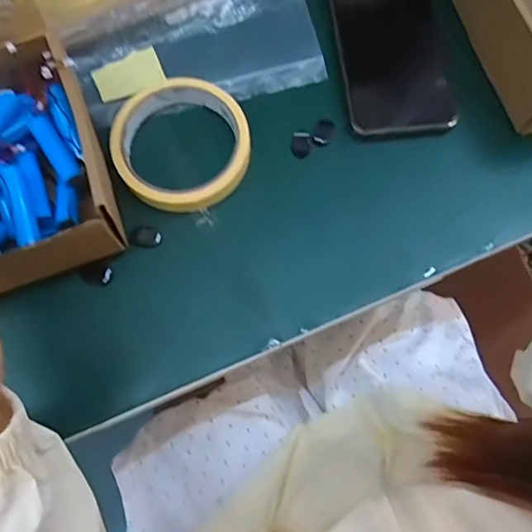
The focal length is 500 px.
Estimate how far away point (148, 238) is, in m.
0.33
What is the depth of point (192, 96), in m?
0.34
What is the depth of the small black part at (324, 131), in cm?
35.9
